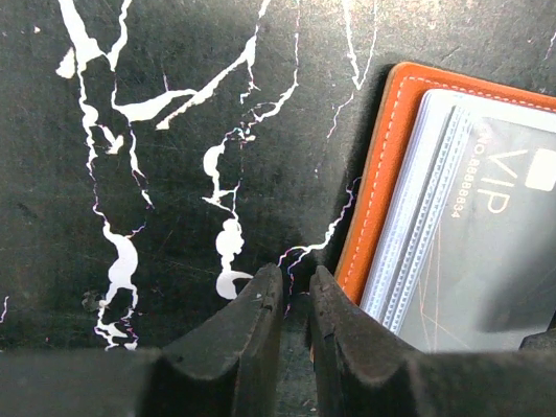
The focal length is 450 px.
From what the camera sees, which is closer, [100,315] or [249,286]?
[249,286]

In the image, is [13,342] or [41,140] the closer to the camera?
[41,140]

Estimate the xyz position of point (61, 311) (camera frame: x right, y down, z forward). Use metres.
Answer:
(-0.070, 0.033, 0.148)

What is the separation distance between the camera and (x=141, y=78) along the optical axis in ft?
0.410

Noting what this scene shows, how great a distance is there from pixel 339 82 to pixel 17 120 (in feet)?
0.293

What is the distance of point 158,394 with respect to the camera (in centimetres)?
3.9

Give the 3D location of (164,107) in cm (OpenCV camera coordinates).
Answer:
(-3.1, -2.8, 12.8)

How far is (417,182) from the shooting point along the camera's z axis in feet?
0.428

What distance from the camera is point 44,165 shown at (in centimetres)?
13.1

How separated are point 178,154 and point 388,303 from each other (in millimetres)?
80

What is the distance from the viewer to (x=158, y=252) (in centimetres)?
14.4

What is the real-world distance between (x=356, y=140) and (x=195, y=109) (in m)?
0.048

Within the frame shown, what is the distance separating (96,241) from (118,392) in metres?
0.117

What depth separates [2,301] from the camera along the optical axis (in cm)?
14.5

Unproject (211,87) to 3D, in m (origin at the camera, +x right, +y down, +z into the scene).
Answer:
(-0.018, -0.034, 0.127)

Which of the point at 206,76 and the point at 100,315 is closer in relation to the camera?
the point at 206,76

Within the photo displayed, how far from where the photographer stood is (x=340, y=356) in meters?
0.075

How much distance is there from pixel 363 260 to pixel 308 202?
0.085 ft

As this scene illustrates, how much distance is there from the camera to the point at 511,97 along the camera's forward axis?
12.7 centimetres

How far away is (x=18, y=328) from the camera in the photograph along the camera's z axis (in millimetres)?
149
